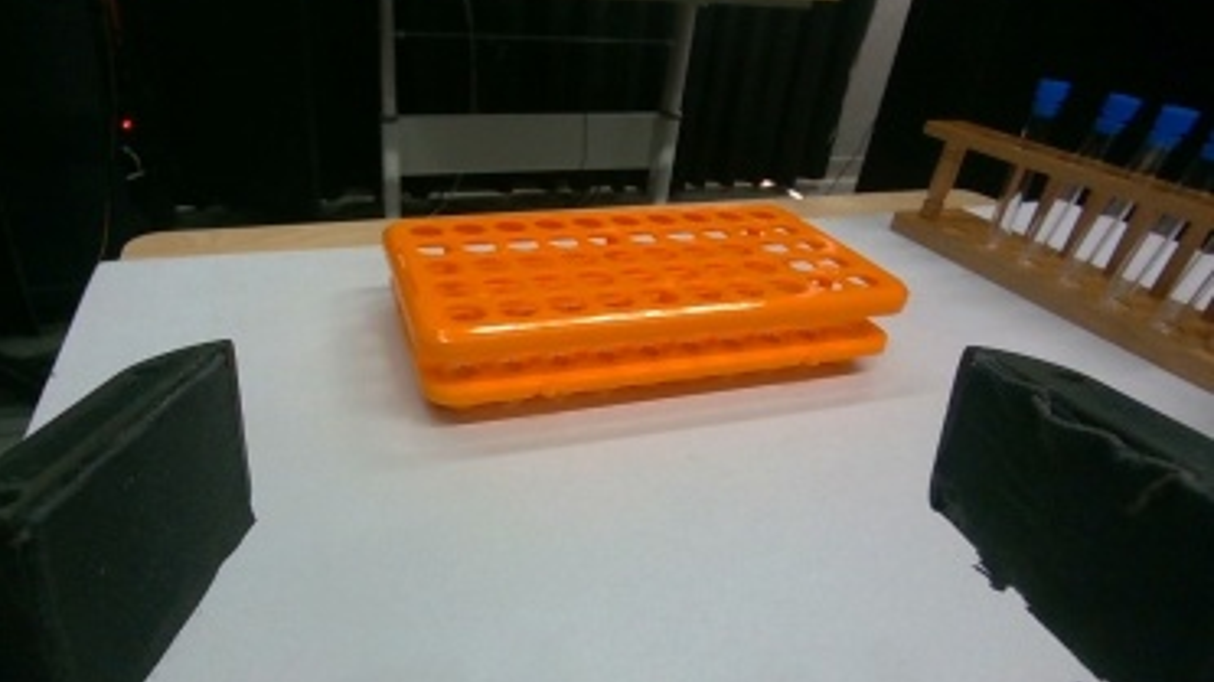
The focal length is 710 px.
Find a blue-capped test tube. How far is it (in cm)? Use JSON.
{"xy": [1052, 89], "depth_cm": 44.9}
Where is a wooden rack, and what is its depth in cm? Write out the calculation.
Pixel: (1130, 318)
Edge pixels: (1046, 304), (1114, 167)
Apparent size = sqrt((1114 - 1046)^2 + (304 - 167)^2) = 153 px
Actual size: about 8.7 cm
Distance from the camera = focal length * actual size / apparent size = 710 * 8.7 / 153 = 40.4 cm
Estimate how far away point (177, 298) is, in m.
0.393
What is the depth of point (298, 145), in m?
1.654
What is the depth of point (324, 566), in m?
0.239
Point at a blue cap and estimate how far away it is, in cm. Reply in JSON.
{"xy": [1120, 106], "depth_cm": 41.7}
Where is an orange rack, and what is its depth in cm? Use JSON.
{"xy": [559, 301], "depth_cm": 31.7}
